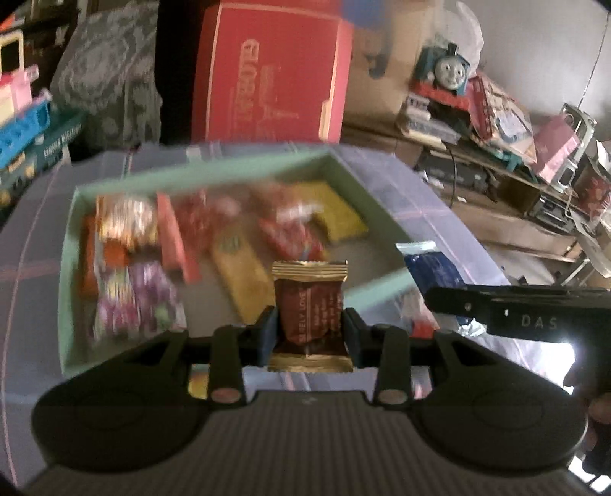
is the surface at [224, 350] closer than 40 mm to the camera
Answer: No.
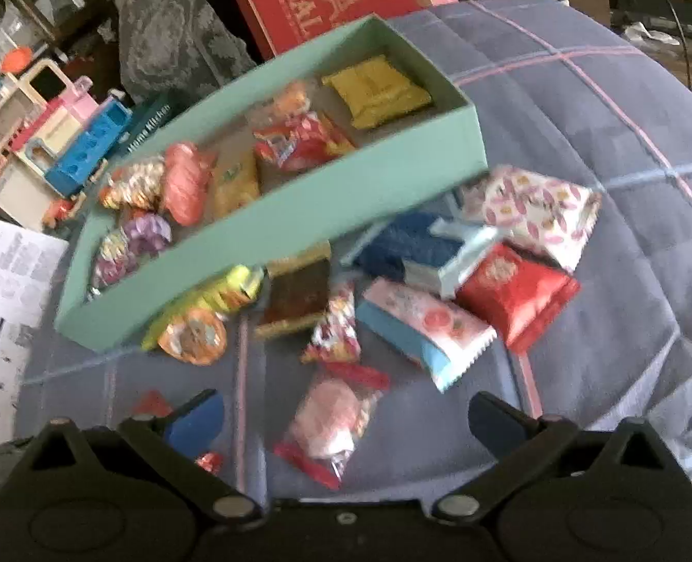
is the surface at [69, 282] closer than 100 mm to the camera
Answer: No.
